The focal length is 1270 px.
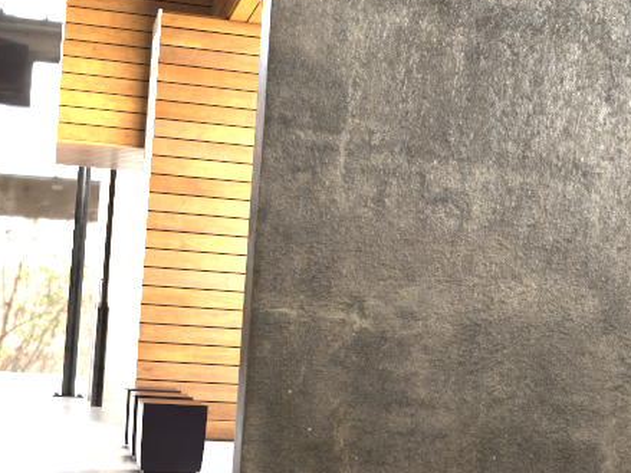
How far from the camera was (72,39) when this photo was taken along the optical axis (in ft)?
34.0

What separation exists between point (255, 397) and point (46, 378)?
1512cm

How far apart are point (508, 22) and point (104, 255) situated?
31.4 feet

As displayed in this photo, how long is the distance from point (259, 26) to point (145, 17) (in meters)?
1.43

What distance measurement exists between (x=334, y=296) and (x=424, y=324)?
24 cm

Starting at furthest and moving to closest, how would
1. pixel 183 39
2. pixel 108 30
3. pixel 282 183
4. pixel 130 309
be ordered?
1. pixel 130 309
2. pixel 108 30
3. pixel 183 39
4. pixel 282 183

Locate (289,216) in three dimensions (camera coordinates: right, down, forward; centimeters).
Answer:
(-6, -5, 314)

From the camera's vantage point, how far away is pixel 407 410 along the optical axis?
3163 millimetres

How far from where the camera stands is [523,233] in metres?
3.26

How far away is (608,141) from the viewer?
3.32m

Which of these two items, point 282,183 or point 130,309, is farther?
point 130,309

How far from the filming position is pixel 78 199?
13950 millimetres

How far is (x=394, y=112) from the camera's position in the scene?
10.5ft

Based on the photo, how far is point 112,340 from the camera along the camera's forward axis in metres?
13.1

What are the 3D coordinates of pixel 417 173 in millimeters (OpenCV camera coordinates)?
(258, -159, 3209)

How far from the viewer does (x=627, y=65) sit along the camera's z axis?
3.34 metres

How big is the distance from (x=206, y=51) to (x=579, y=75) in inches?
248

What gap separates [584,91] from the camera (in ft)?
10.9

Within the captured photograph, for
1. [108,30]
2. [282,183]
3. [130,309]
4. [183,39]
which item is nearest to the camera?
[282,183]

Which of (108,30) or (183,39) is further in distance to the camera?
(108,30)

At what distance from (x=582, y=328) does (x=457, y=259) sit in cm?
38

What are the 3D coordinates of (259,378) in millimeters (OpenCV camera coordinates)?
(-135, 346, 3095)
